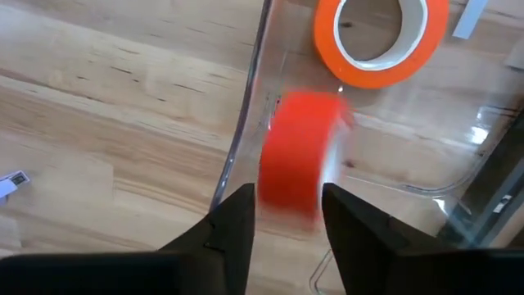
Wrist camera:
jaw tips to the orange roll near (381, 37) forward along the gripper's axis: 0.071 meters
the orange roll near (381, 37) alignment move from the tool axis: Right: 0.056 meters, up: 0.062 meters
the red tape roll near (299, 156) up/down from approach axis (gripper frame): Up: 0.017 meters
the red tape roll near (299, 156) offset from gripper (L/R): Right: 0.002 meters
